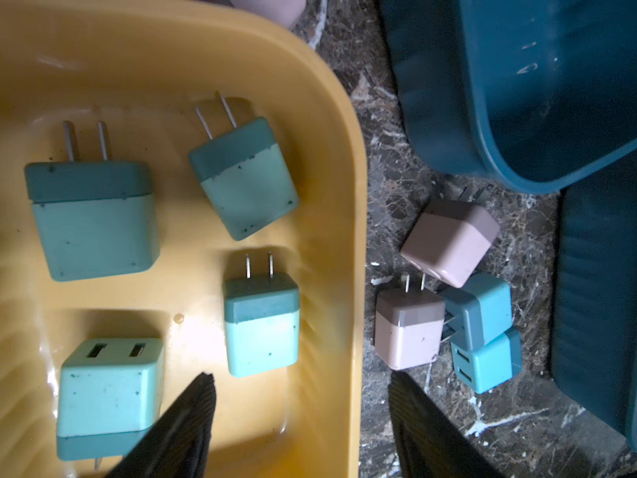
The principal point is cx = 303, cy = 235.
Q1. Express the blue cube plug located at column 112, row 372's location in a fingertip-centered frame whose axes match the camera (x right, y up, z backward). Units: mm.
A1. (-88, -10, -30)

